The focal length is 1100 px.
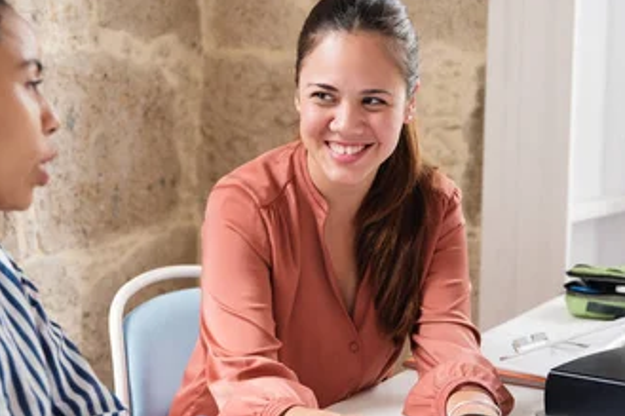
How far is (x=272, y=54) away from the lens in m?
3.10

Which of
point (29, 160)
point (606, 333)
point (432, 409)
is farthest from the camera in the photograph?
point (606, 333)

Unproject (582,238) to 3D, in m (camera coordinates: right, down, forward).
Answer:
(0.80, 0.09, 3.28)

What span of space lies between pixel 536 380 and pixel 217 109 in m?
1.58

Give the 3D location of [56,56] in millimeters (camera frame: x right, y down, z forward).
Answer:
(-605, -359, 2580)

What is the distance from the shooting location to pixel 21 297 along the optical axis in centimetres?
115

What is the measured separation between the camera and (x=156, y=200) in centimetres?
301

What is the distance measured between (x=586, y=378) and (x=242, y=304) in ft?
1.70

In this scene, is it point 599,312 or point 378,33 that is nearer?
point 378,33

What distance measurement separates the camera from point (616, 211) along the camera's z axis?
3456 millimetres

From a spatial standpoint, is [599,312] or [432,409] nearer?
[432,409]

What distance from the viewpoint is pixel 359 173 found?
69.5 inches

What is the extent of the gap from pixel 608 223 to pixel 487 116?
88 centimetres

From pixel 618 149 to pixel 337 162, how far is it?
2.01m

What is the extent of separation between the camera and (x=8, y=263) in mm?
1168

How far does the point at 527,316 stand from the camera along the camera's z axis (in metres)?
2.38

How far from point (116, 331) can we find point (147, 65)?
1266mm

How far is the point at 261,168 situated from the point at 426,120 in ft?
3.93

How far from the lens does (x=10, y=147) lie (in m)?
1.04

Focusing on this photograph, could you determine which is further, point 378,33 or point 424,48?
point 424,48

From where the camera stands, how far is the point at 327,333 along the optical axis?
5.95 feet

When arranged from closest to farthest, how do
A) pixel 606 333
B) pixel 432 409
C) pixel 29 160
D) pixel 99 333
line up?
pixel 29 160
pixel 432 409
pixel 606 333
pixel 99 333

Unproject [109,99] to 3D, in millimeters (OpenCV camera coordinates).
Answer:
(-517, -275, 2783)
